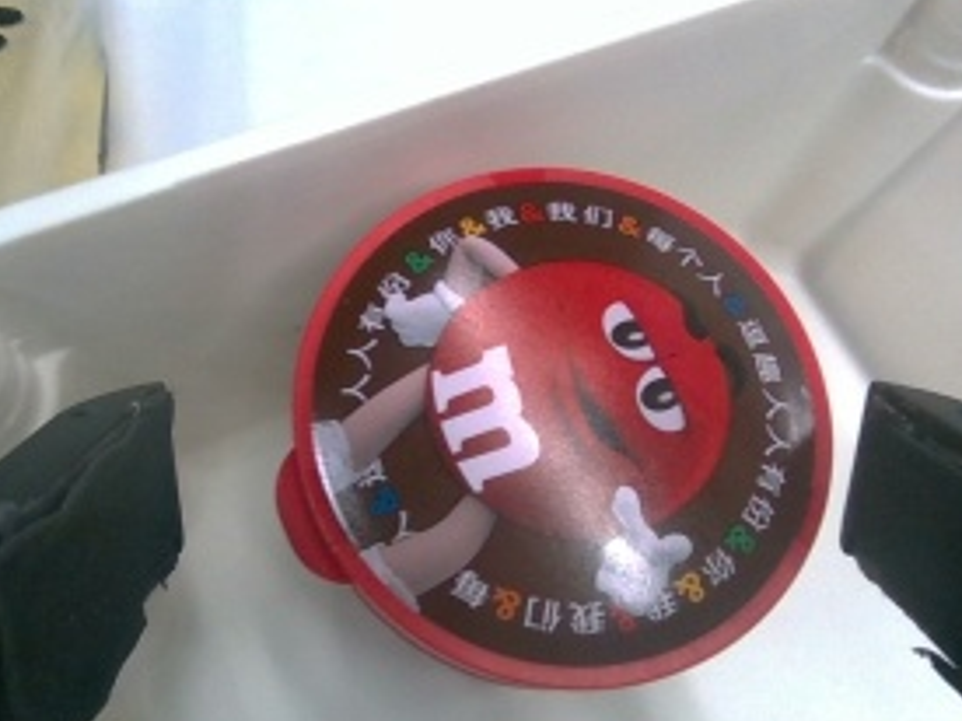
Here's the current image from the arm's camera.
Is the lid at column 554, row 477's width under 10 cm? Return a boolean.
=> True
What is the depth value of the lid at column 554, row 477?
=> 8.3 cm.
